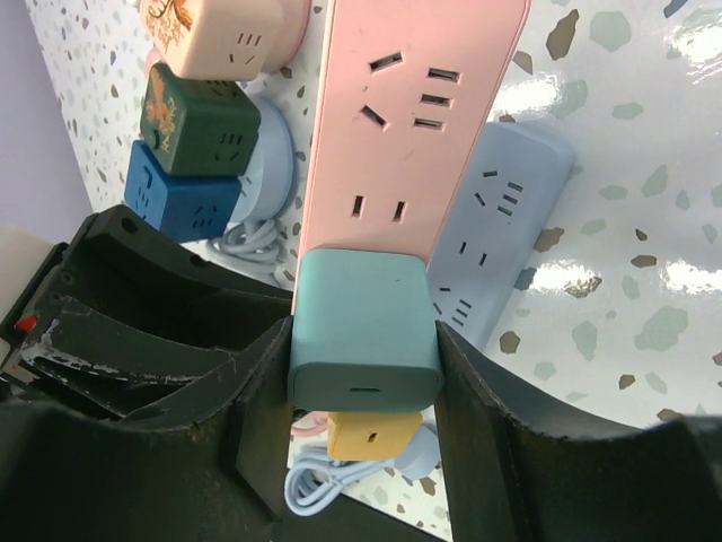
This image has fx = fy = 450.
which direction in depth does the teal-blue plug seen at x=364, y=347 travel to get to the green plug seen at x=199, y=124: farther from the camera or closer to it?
Farther.

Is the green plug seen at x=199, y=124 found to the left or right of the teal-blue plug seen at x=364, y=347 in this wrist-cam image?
Left.

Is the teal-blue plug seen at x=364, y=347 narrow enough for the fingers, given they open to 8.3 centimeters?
Yes.

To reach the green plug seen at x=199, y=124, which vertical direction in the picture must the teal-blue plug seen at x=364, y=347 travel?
Up.

